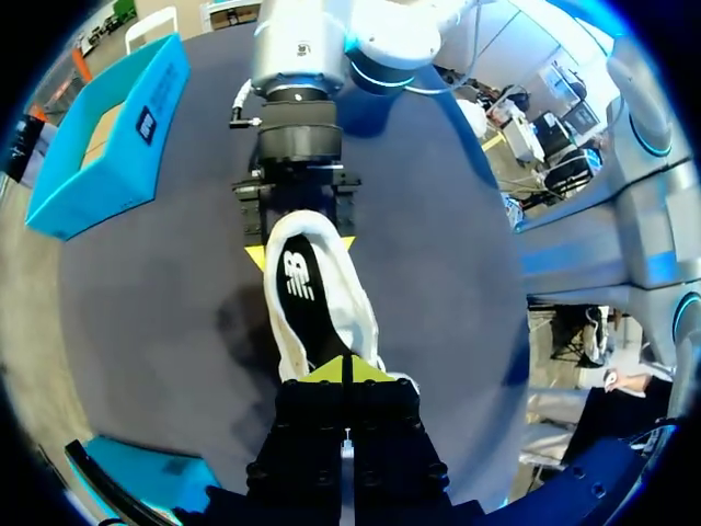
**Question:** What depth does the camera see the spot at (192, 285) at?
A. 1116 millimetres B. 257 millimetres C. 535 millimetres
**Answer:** B

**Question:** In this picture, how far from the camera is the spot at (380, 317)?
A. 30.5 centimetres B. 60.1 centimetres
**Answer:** A

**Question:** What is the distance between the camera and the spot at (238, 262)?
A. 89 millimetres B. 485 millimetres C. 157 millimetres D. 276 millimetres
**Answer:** D

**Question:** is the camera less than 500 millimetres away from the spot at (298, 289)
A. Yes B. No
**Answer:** A

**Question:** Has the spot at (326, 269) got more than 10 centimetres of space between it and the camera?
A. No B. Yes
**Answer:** B

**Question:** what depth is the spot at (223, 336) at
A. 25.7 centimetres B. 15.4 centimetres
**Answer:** A

